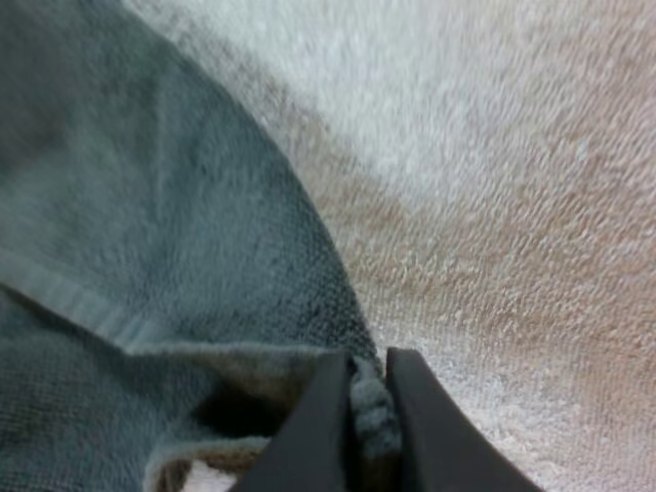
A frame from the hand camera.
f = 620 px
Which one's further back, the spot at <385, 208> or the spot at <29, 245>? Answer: That would be the spot at <385, 208>.
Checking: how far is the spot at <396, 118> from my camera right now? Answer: That's 24.6 centimetres.
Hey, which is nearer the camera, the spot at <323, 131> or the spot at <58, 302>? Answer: Pretty sure it's the spot at <58, 302>.
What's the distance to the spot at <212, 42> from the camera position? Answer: I'd estimate 25.4 centimetres.
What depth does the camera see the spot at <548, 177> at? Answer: 23.9 centimetres, roughly.
